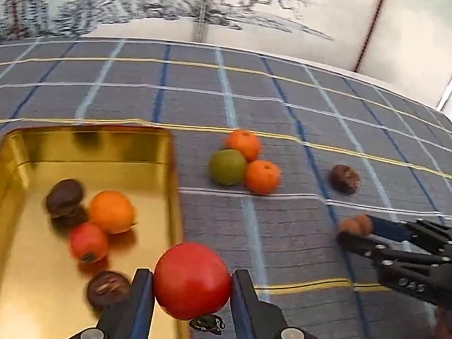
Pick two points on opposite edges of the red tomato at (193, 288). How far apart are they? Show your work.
True size ≈ 2.8 cm
Endpoints: (180, 244), (202, 315)
Size in the image = √((202 - 180)² + (315 - 244)²) = 74 px
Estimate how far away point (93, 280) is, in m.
0.211
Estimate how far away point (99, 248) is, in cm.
22.9
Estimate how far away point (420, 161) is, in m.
0.444
